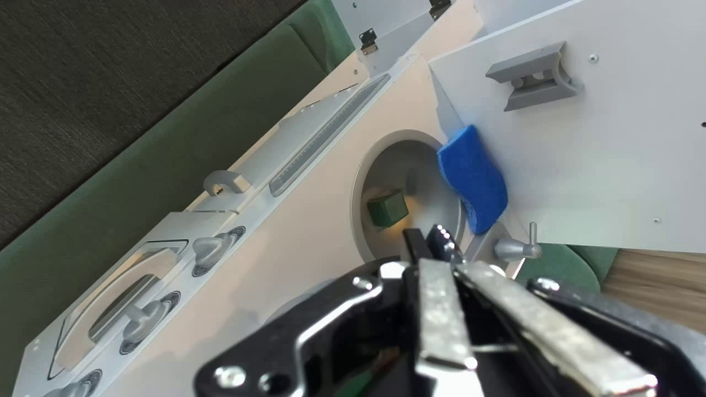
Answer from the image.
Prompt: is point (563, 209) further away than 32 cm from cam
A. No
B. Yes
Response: B

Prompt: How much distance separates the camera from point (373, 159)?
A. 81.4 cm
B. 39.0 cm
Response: B

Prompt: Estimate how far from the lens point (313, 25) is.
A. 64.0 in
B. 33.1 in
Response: B

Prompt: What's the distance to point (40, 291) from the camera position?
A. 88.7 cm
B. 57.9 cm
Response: B

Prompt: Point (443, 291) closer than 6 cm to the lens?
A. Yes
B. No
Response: B

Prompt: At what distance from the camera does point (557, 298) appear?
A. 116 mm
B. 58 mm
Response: A

